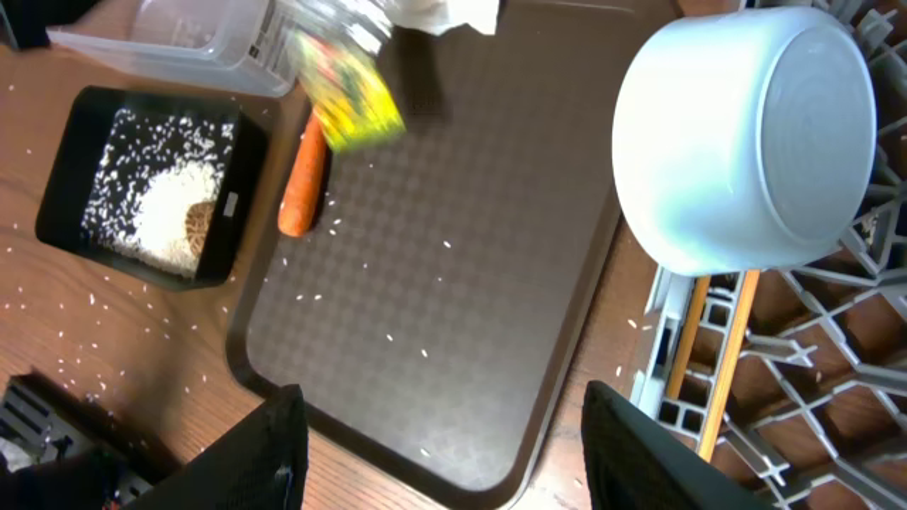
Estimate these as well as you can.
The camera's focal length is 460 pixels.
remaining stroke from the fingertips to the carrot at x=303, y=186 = 32.0cm
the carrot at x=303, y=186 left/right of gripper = left
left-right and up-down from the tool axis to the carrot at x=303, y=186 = 13.0cm to the left / 4.4cm down
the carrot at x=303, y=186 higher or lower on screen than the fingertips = higher
